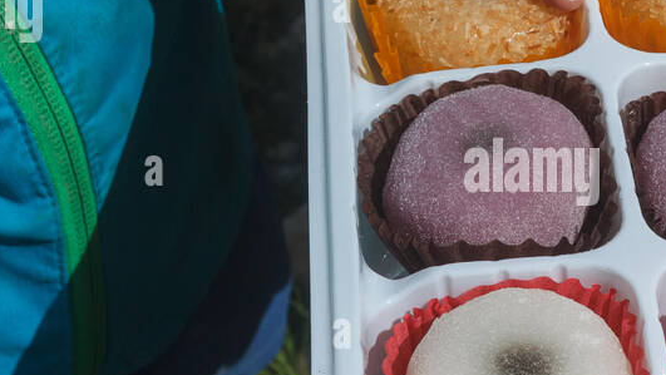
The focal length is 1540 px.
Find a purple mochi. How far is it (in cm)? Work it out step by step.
Location: (488, 174)
Edge pixels: (385, 178), (597, 163)
Apparent size = sqrt((597 - 385)^2 + (178 - 163)^2) = 213 px
Real size: about 5.4 cm
Depth = focal length * real size / apparent size = 1540 * 5.4 / 213 = 39.0 cm
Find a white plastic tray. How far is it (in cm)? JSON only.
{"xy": [617, 265], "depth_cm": 37.9}
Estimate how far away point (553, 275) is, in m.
0.383
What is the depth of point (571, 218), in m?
0.392
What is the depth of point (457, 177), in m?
0.382
